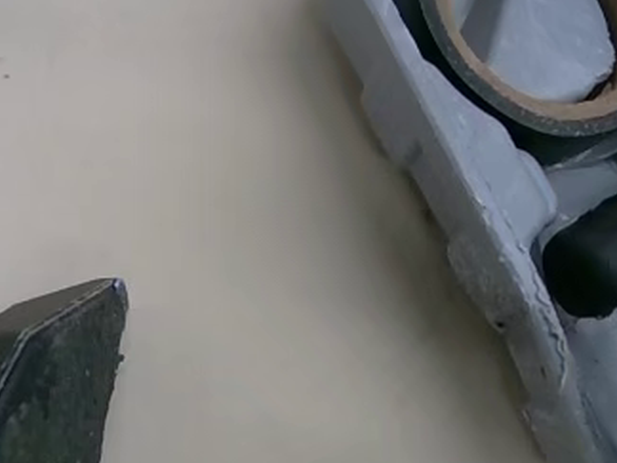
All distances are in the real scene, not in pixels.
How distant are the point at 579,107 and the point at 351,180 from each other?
3.5cm

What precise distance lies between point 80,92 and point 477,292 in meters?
0.07

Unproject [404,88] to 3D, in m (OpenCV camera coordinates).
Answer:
(0.013, -0.019, 0.100)

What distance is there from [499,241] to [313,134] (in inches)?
1.34

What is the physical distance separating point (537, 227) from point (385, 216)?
23 millimetres

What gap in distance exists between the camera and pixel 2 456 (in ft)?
0.21

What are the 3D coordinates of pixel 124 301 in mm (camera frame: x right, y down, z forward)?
(-24, 10, 102)

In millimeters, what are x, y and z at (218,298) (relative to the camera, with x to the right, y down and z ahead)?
(-13, 9, 106)

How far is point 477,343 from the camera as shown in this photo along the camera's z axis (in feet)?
0.35

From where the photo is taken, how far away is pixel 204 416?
10.2 cm

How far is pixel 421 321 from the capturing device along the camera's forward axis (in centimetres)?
10.7

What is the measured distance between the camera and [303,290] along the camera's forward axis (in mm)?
107

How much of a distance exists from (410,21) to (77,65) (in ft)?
0.16

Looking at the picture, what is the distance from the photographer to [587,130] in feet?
0.34

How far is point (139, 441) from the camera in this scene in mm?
100

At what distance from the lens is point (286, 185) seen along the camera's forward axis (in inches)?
4.36

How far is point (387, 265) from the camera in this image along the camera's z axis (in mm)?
109
